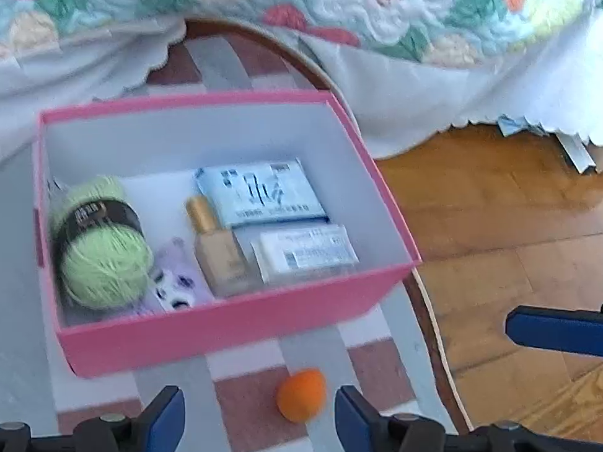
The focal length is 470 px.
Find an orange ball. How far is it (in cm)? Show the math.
Position in the image: (300, 394)
Opposite edges: (277, 408), (327, 386)
Span in pixels = √((327 − 277)² + (408 − 386)²) = 55 px
True span ≈ 4.6 cm
Distance from the camera = focal length × true span ÷ span in pixels = 470 × 4.6 ÷ 55 = 39.3 cm
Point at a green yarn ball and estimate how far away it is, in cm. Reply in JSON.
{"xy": [102, 253], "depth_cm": 32.8}
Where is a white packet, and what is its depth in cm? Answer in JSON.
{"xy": [307, 257], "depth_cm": 40.4}
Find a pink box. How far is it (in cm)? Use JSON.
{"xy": [226, 328], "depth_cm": 35.3}
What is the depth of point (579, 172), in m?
0.743
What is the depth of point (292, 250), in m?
0.404
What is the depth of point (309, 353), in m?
0.429
